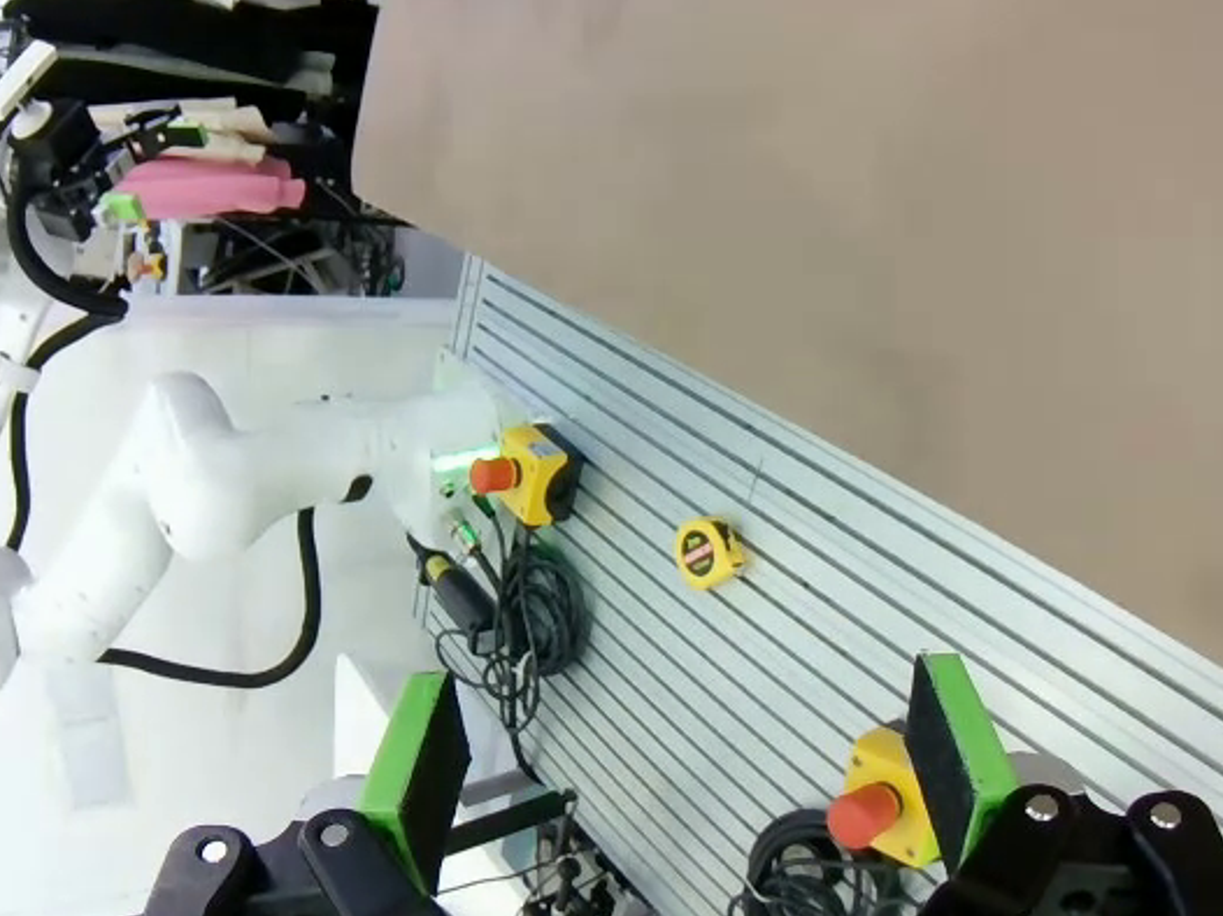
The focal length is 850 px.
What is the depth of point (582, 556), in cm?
86.5
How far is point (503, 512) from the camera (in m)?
0.912
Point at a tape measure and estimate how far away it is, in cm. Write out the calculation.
Position in the image: (710, 552)
Edge pixels: (693, 522), (722, 580)
Size in the image = √((722 - 693)² + (580 - 522)²) = 65 px
True size ≈ 5.6 cm
Depth = focal length × true size / size in the image = 850 × 5.6 / 65 = 73.2 cm
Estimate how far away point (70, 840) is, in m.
1.858
